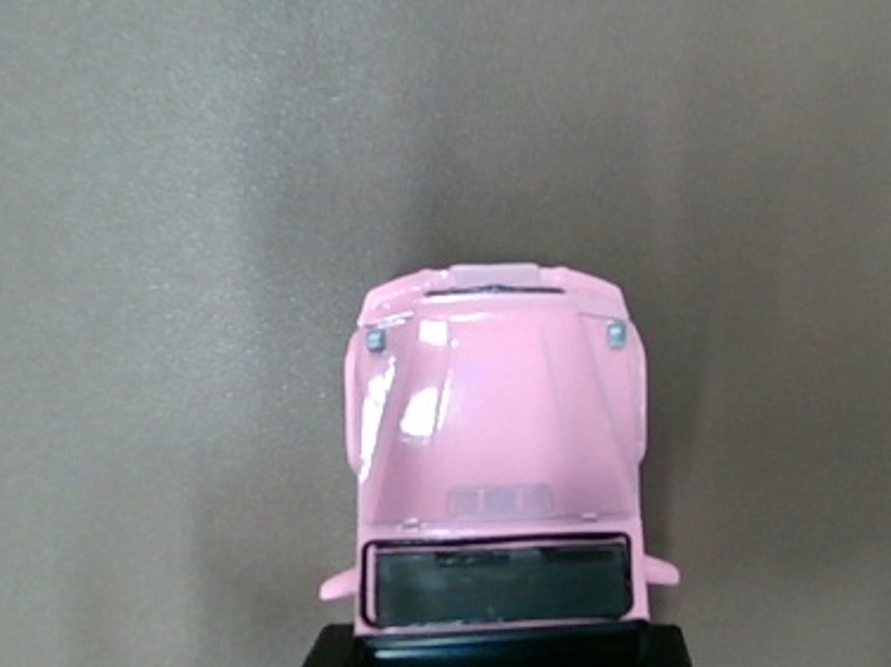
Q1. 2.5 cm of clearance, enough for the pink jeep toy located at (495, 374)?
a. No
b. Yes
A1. a.

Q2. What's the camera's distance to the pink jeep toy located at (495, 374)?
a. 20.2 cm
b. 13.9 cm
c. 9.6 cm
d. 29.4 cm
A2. b.

